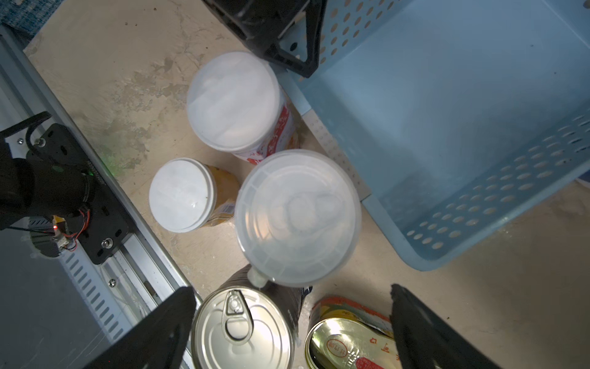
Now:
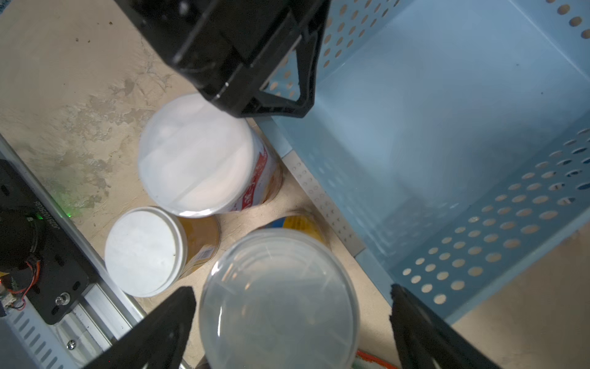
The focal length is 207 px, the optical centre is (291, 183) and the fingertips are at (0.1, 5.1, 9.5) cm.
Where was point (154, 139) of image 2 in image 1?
[199, 89]
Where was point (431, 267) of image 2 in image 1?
[433, 226]
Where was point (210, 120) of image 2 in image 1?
[245, 72]
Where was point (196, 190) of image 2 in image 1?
[232, 130]
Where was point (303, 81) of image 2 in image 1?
[310, 44]
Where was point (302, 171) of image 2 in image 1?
[319, 127]
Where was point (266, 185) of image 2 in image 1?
[286, 144]
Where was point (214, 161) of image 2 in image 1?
[247, 106]
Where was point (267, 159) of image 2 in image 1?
[288, 115]
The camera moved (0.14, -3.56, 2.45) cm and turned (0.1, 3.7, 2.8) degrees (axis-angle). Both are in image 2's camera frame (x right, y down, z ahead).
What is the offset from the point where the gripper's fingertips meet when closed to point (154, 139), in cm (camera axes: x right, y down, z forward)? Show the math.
Same point in image 1: (199, 89)
Lens distortion: small, but non-square pixels can throw off triangulation
Estimated depth ≈ 11.7 cm
Right of the camera ≈ -7.7 cm
Down from the camera ≈ -2.3 cm
Offset = (right, down, depth) - fingertips = (-7.7, -2.3, 11.7) - (0.1, 5.1, 9.5) = (-7.8, -7.4, 2.2) cm
Between the fingers? no
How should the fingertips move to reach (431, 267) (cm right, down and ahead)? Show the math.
Same point in image 1: (433, 226)
Lens distortion: small
Without the rotation = (433, 226) rotated by (-0.1, -3.7, -2.8) degrees = (416, 218)
Shift in y = 218 - 267 = -49 px
Pixels from centre = 218 - 183 = 35 px
Depth = (focal length * move down - pixels from centre * move ahead) / shift = (207 * (-3.56) - 35 * 2.45) / (-49) = (-736.92 - 85.75) / (-49) = -822.67 / (-49) = 16.8 cm
Right of the camera ≈ 11.4 cm
Down from the camera ≈ 6.4 cm
Offset = (right, down, depth) - fingertips = (11.4, 6.4, 16.8) - (0.1, 5.1, 9.5) = (11.3, 1.3, 7.3) cm
Between the fingers? no
